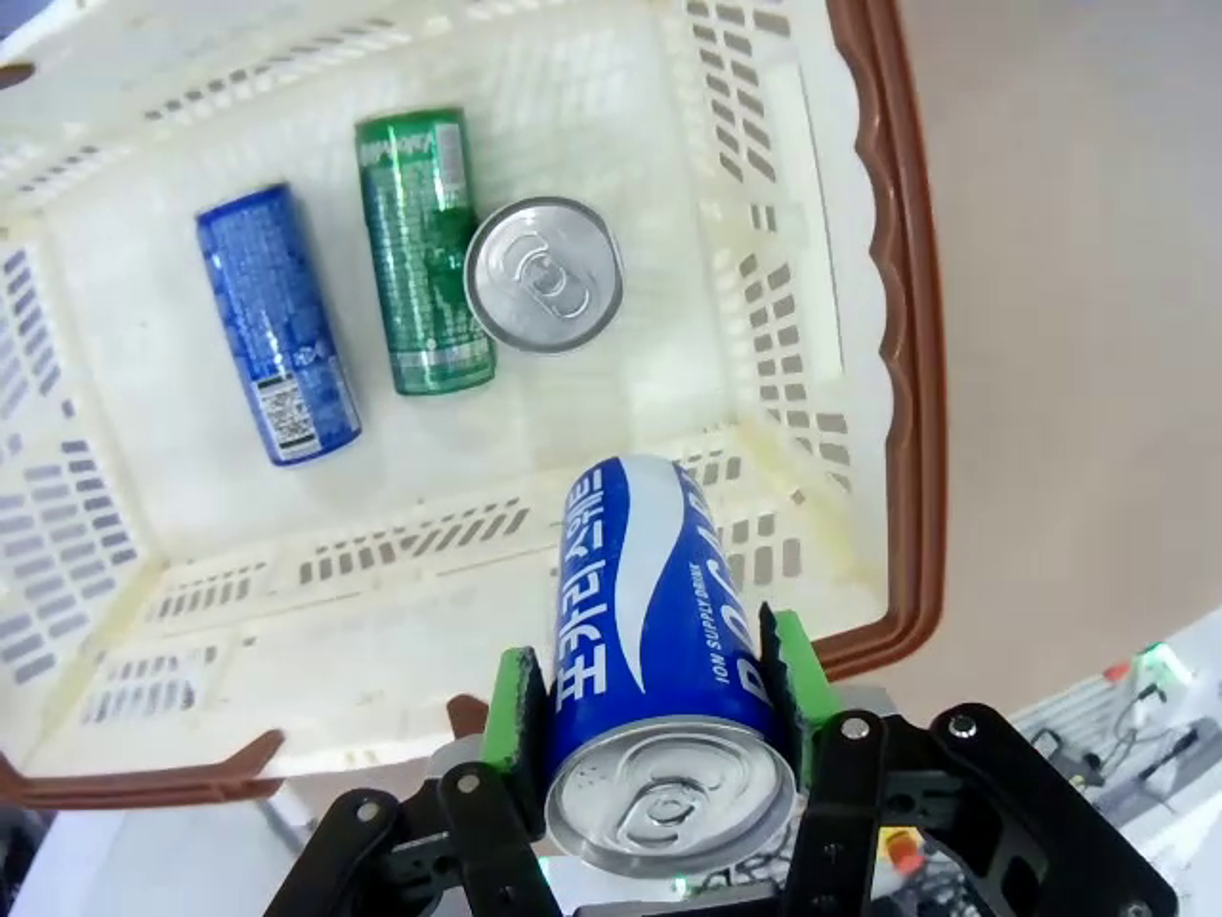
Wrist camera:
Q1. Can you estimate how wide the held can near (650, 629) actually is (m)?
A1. roughly 0.041 m

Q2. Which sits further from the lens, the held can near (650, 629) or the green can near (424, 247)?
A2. the green can

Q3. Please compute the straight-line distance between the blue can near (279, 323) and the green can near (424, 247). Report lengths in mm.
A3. roughly 76 mm

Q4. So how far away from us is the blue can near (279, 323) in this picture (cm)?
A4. roughly 28.0 cm

